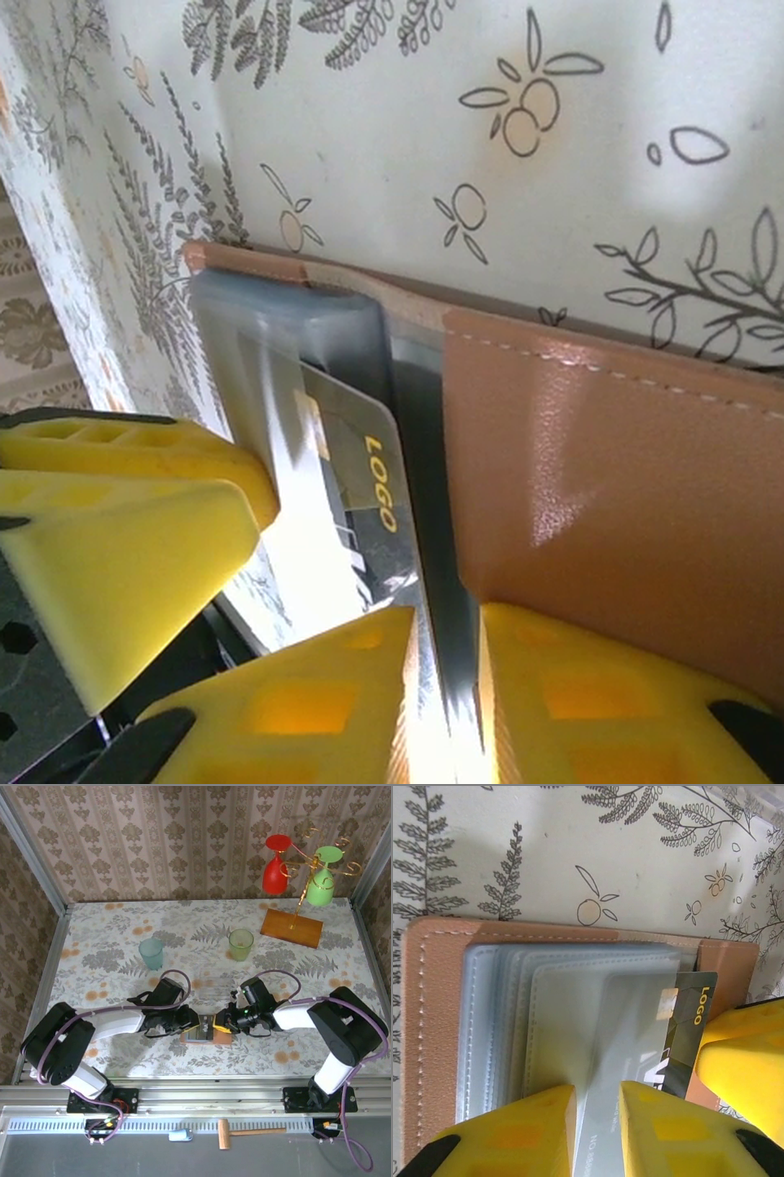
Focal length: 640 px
### Needed: the hand-frame displacement taking the fingertips to the card at (354, 475). Answer in cm. A rough figure will do.
1 centimetre left; 2 centimetres up; 2 centimetres forward.

### You're trying to reach the brown wallet at (696, 540). Move left or right?
(A) right
(B) left
A

### Estimate the vertical offset, in the tool frame, from the end-effector axis to the brown wallet at (696, 540).
(A) 3 centimetres up
(B) 3 centimetres down
A

